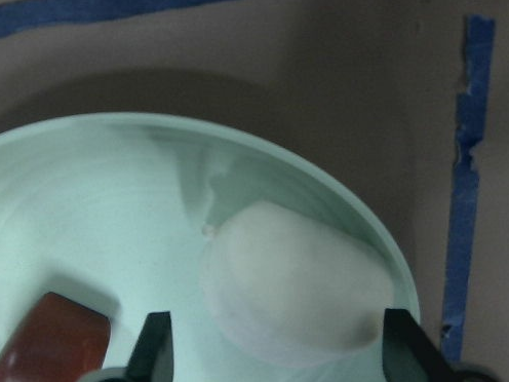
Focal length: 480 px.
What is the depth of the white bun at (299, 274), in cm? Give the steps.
Actual size ≈ 5.2 cm
Opposite edges: (262, 360), (322, 223)
Size in pixels = √((322 − 262)² + (360 − 223)²) = 150 px
Distance = focal length × actual size ÷ size in pixels = 480 × 5.2 ÷ 150 = 16.6 cm
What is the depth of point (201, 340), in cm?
21.0
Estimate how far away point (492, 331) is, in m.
0.212
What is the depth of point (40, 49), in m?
0.153
